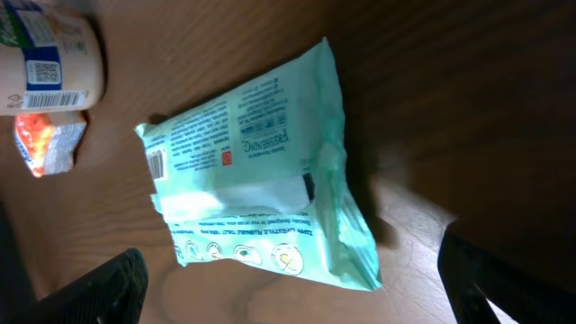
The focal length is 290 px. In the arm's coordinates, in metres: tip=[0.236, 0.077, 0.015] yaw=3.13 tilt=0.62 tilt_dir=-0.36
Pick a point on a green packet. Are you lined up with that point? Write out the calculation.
Green packet: pixel (253, 199)
Going straight down, the gripper lands at: (298, 256)
Error right in the image ≈ -0.018 m
Error up in the image ≈ 0.018 m
Image right, in the arm's axes = (cos(yaw), sin(yaw)) = (cos(3.13), sin(3.13)) = (-1.000, 0.012)
Image up, in the arm's axes = (-sin(yaw), cos(yaw)) = (-0.012, -1.000)
Move = error right × image right + error up × image up = -0.018 × (-1.000, 0.012) + 0.018 × (-0.012, -1.000) = (0.018, -0.018) m
New position = tip + move = (0.236, 0.077) + (0.018, -0.018) = (0.254, 0.059) m
Distance to move = √(0.018² + (-0.018)²) = 0.025 m
Lined up (within 0.02 m)? 0.025 ≥ 0.02, so no
